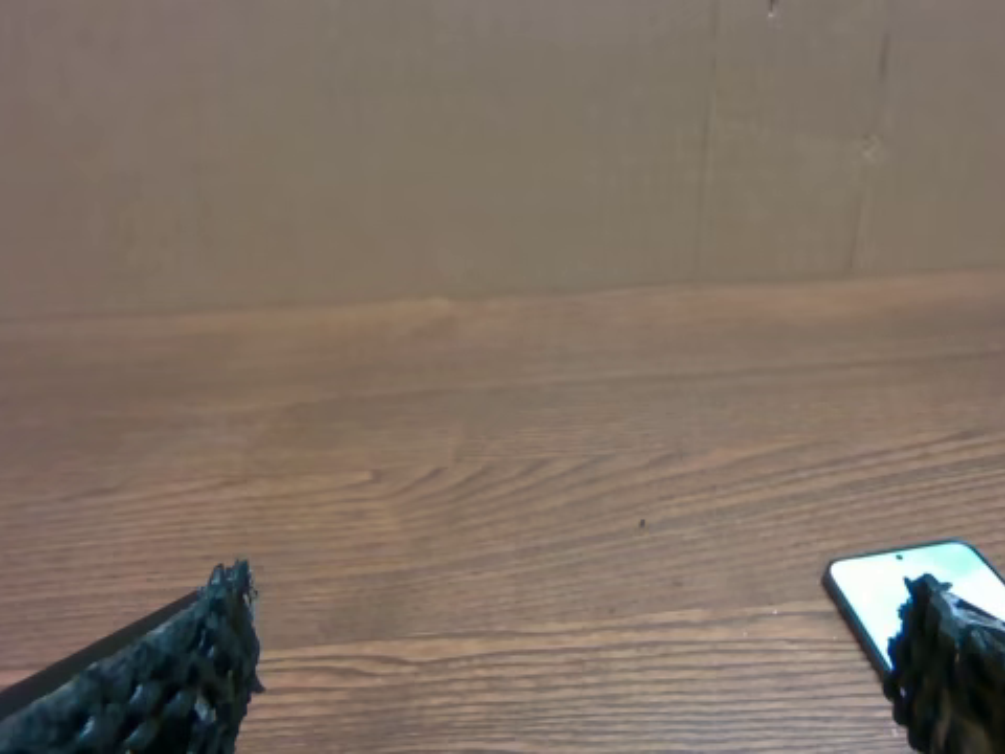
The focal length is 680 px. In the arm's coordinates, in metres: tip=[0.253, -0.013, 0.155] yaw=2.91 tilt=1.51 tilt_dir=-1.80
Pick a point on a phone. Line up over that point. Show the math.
Phone: pixel (863, 577)
Going straight down, the gripper lands: below the image
Offset right in the image ~ 0.126 m
Offset up in the image ~ 0.157 m
Image right, in the arm's axes = (cos(yaw), sin(yaw)) = (cos(2.91), sin(2.91)) = (-0.973, 0.230)
Image up, in the arm's axes = (-sin(yaw), cos(yaw)) = (-0.230, -0.973)
Move = offset right * image right + offset up * image up = 0.126 * (-0.973, 0.230) + 0.157 * (-0.230, -0.973) = (-0.159, -0.124) m
Goal = tip + move = (0.253, -0.013) + (-0.159, -0.124) = (0.094, -0.137) m
Distance to move = sqrt((-0.159)**2 + (-0.124)**2) = 0.202 m
Lined up before moving (within 0.02 m)? 0.202 >= 0.02, so no
